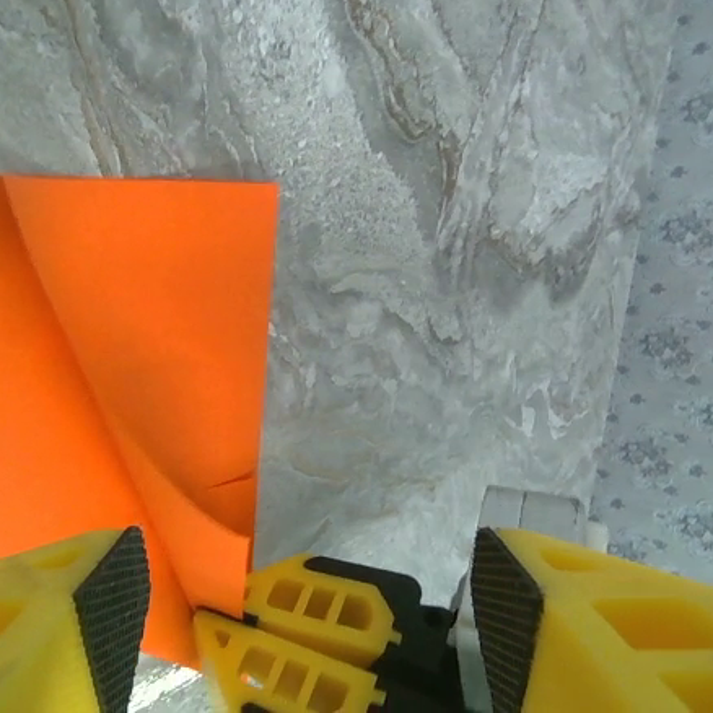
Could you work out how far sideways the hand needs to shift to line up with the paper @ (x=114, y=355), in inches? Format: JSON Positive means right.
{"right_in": -2.0}

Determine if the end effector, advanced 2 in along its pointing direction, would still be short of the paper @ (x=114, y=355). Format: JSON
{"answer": true}

